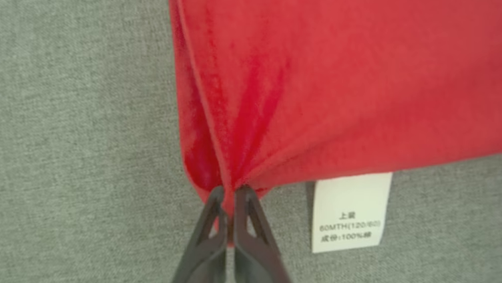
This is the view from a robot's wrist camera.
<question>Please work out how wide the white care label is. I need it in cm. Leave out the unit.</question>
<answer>3</answer>
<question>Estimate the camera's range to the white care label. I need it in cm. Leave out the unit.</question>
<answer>12</answer>
